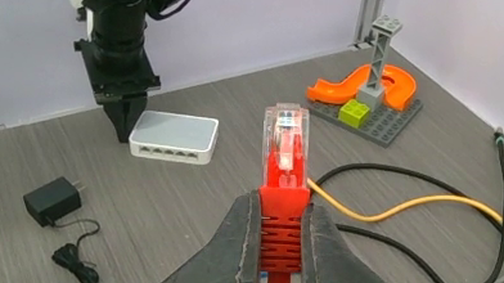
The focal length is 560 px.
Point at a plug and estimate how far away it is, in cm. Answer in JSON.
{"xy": [52, 201], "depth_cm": 60.2}
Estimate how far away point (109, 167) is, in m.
0.686
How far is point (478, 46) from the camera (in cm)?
83.7
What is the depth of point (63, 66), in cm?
79.2
